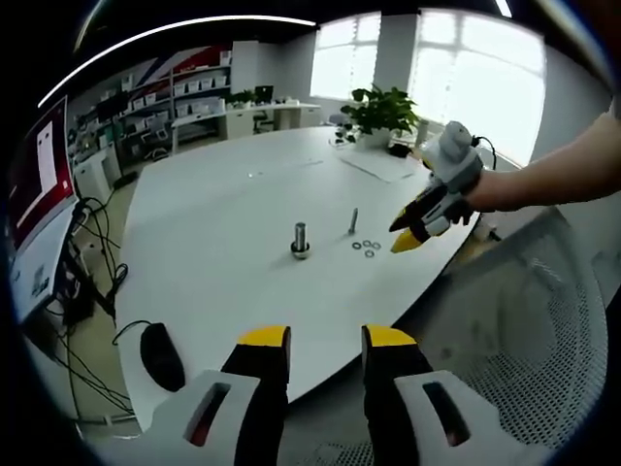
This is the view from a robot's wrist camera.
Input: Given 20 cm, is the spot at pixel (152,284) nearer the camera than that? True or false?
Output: false
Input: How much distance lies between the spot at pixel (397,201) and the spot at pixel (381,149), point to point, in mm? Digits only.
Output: 571
